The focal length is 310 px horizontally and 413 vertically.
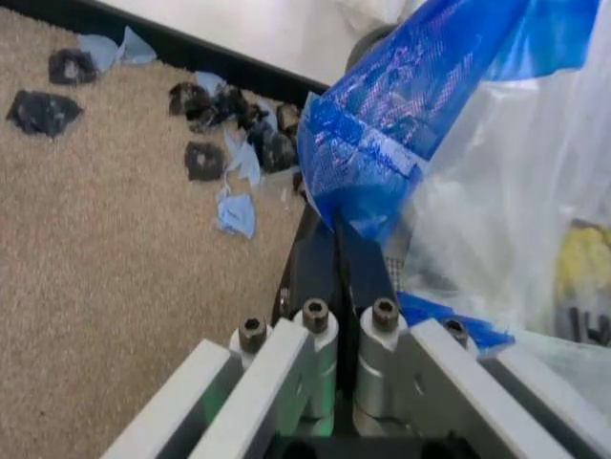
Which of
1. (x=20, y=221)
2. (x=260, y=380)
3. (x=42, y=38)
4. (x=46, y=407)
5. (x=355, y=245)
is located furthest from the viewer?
(x=42, y=38)

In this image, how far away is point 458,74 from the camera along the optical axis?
109mm

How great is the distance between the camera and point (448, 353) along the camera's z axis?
2.74 inches

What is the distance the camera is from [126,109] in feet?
1.52

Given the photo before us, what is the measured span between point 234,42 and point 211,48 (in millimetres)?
40

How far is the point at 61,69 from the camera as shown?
0.45 m

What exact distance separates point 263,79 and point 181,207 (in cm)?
24.5

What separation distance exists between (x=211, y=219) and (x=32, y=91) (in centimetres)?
27.0

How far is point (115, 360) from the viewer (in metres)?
0.32

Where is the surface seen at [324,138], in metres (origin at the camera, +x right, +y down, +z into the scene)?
(0.007, -0.026, 0.116)

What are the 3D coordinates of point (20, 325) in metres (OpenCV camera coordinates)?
(-0.283, 0.070, 0.305)

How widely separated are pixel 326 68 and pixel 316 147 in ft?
1.61

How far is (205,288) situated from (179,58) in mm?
318

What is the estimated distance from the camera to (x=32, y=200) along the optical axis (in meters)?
0.36

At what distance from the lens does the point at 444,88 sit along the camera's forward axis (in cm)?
11.0

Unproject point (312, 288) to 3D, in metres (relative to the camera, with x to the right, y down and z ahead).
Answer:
(0.003, 0.013, 0.097)

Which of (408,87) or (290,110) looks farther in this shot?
(290,110)

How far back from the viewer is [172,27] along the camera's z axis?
19.67 inches

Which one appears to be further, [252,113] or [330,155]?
[252,113]

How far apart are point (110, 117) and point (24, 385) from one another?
284 millimetres

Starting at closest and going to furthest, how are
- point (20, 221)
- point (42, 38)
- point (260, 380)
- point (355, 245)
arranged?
point (260, 380) → point (355, 245) → point (20, 221) → point (42, 38)

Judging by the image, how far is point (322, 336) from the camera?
85 mm

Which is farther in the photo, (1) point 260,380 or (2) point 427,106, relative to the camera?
(2) point 427,106
